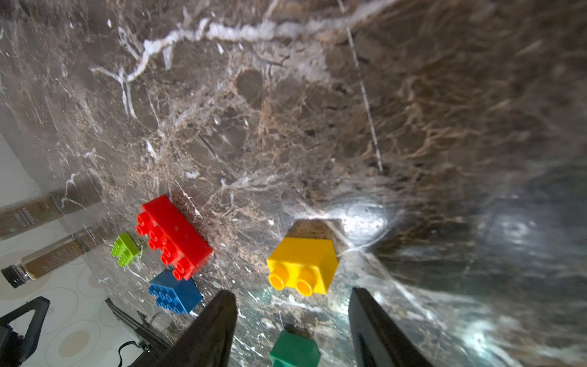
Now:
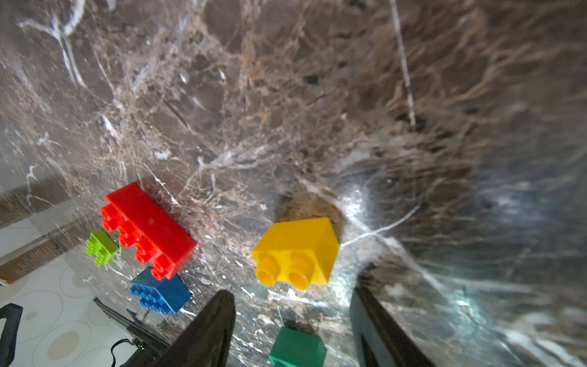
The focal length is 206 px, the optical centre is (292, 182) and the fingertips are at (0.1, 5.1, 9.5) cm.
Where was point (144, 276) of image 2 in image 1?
[164, 276]
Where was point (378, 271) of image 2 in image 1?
[361, 280]
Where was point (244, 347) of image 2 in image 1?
[247, 351]
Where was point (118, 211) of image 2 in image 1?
[150, 218]
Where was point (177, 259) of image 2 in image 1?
[195, 262]
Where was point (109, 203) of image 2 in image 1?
[144, 211]
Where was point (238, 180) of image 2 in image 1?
[252, 200]
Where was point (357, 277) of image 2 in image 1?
[345, 286]
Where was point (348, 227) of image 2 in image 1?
[338, 243]
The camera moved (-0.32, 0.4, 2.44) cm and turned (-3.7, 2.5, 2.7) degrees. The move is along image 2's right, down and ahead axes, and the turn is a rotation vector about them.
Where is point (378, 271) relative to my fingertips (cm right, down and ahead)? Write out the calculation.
In image 1: (361, 280)
Lens distortion: small
Corrected for the turn = (361, 280) rotated by (3.7, -2.5, -2.7) degrees = (353, 260)
Shift in x = 353 − 378 = -25 px
Pixels from centre = 353 − 292 = 61 px
Depth = (focal length × move right − pixels from centre × move ahead) / shift = (206 × (-0.32) − 61 × 2.44) / (-25) = (-65.92 − 148.84) / (-25) = -214.76 / (-25) = 8.6 cm
Right of the camera ≈ 3.6 cm
Down from the camera ≈ 3.4 cm
From the fingertips = (right, down, depth) − fingertips = (3.6, 3.4, 8.6) − (0.1, 5.1, 9.5) = (3.5, -1.7, -0.9) cm
Between the fingers? no
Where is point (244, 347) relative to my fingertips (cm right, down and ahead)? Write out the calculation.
In image 1: (247, 351)
Lens distortion: small
Corrected for the turn = (247, 351) rotated by (3.7, -2.5, -2.7) degrees = (247, 333)
Shift in y = 333 − 347 = -14 px
Pixels from centre = 333 − 182 = 151 px
Depth = (focal length × move down − pixels from centre × move ahead) / shift = (206 × 0.4 − 151 × 2.44) / (-14) = (82.4 − 368.44) / (-14) = -286.04 / (-14) = 20.4 cm
Right of the camera ≈ -4.7 cm
Down from the camera ≈ 15.2 cm
From the fingertips = (right, down, depth) − fingertips = (-4.7, 15.2, 20.4) − (0.1, 5.1, 9.5) = (-4.8, 10.1, 10.9) cm
Between the fingers? no
